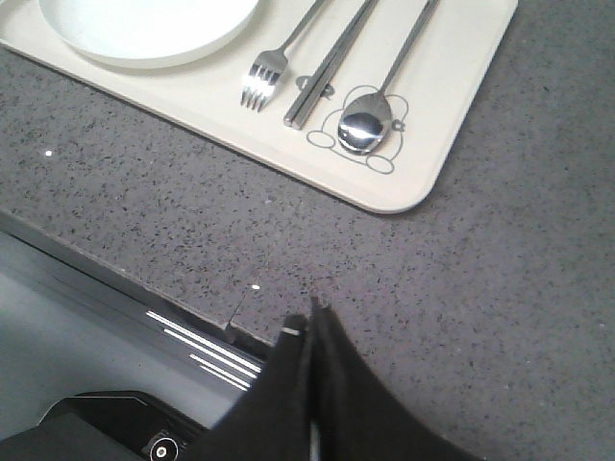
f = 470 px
How much farther from the camera is the surface at (165,133) than the surface at (284,316), in cm? Roughly is fine. Number only.
6

If I'm looking through this camera, how far away is the surface at (474,184), in cm? Roughly is fine. Number only.
33

Which is farther from the spot the photo was taken from, the surface at (240,93) or the surface at (524,379)?
surface at (240,93)

